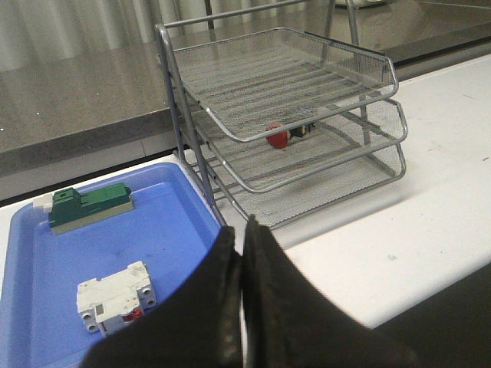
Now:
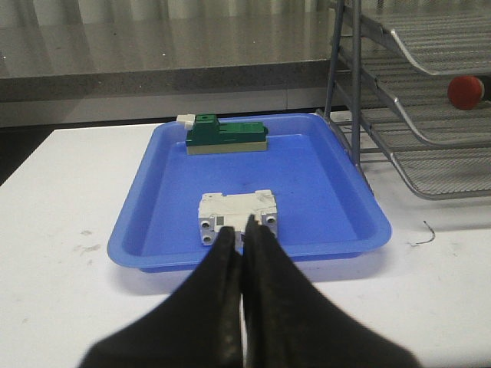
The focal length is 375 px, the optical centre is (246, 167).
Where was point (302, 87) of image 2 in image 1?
[154, 134]
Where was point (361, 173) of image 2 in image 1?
[218, 213]
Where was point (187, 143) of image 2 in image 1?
[51, 225]
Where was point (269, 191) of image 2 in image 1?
[140, 262]
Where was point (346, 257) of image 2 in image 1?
hidden
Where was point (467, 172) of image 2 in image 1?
[298, 189]
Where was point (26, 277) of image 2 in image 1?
out of view
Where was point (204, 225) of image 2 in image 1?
[85, 316]
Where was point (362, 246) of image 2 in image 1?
hidden
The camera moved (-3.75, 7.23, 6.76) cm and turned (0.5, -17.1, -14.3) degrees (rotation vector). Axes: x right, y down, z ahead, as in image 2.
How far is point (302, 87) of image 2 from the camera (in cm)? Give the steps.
Match in image 1: (154, 134)
Lens distortion: small
With the camera's turn undone = (154, 134) rotated by (-0.5, 17.1, 14.3) degrees = (277, 131)
Disparity in y = 131 − 87 = 44 px
Pixels from centre = 131 − 167 = -36 px
Depth = (focal length × move down − pixels from centre × move ahead) / disparity = (375 × 7.23 − (-36) × 6.76) / 44 = (2711.25 − (-243.36)) / 44 = 2954.61 / 44 = 67.2 cm
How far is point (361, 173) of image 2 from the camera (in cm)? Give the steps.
Match in image 1: (218, 213)
Lens distortion: small
With the camera's turn undone = (218, 213) rotated by (-0.5, 17.1, 14.3) degrees = (319, 223)
Disparity in y = 223 − 173 = 50 px
Pixels from centre = 223 − 167 = 56 px
Depth = (focal length × move down − pixels from centre × move ahead) / disparity = (375 × 7.23 − 56 × 6.76) / 50 = (2711.25 − 378.56) / 50 = 2332.69 / 50 = 46.7 cm
